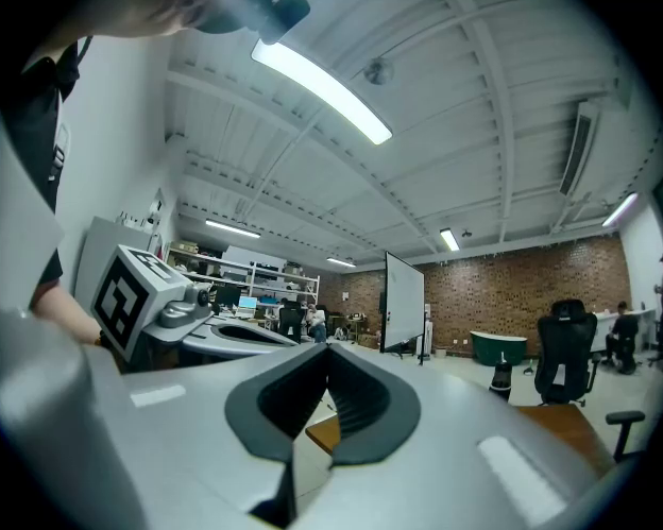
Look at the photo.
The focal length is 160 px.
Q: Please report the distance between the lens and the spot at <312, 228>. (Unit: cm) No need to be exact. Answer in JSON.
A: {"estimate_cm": 384}
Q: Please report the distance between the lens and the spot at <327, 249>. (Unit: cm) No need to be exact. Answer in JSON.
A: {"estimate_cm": 514}
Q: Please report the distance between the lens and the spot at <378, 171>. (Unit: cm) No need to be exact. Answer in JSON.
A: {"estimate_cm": 195}
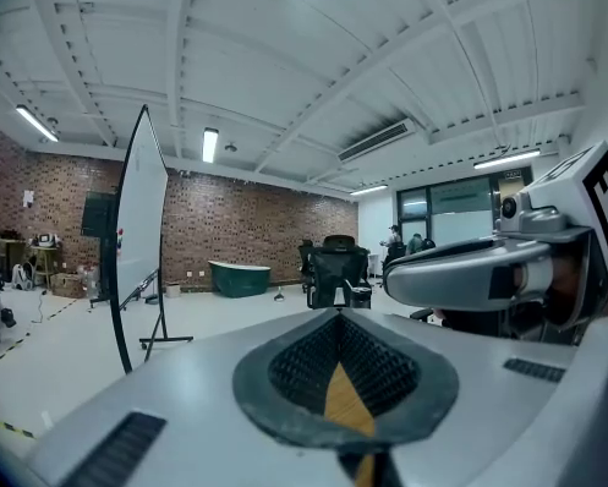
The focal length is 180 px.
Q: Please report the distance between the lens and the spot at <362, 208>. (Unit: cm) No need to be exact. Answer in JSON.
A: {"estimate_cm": 581}
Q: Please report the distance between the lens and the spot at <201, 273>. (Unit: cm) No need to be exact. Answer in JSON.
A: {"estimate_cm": 373}
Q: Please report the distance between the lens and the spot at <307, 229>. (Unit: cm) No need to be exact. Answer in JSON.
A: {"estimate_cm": 504}
